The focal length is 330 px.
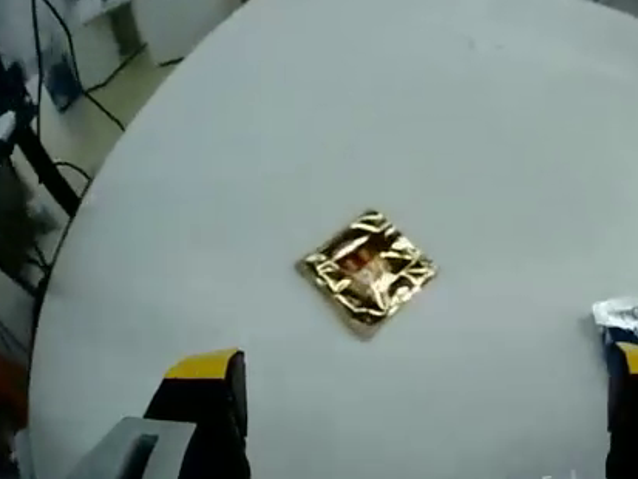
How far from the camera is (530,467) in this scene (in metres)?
0.11

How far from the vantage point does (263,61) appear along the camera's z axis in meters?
0.38

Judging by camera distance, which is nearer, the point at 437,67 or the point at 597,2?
the point at 437,67

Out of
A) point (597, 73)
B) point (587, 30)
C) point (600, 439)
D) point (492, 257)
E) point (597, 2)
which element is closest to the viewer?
point (600, 439)

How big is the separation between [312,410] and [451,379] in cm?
7.4

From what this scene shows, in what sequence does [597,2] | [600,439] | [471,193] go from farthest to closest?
[597,2]
[471,193]
[600,439]

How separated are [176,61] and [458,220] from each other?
274.0cm

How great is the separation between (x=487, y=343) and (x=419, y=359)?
0.04 meters

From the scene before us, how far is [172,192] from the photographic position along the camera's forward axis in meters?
0.27

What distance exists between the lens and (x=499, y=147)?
9.01 inches

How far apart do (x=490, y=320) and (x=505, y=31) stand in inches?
18.10

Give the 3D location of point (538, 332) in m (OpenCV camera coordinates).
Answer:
(0.117, 0.056, 0.147)

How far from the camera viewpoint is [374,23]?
0.41m

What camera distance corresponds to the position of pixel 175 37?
6.571 ft

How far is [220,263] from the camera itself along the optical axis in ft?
0.71

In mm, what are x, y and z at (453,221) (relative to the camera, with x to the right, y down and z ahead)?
(86, -11, 199)

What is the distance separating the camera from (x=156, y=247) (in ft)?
0.77

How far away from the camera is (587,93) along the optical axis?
10.16 inches

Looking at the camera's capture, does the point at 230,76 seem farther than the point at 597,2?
No

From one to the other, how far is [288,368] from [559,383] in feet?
0.48

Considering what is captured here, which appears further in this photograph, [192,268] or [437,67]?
[437,67]

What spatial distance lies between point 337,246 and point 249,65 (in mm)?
303

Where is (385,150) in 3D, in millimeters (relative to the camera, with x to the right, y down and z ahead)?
(51, -70, 246)
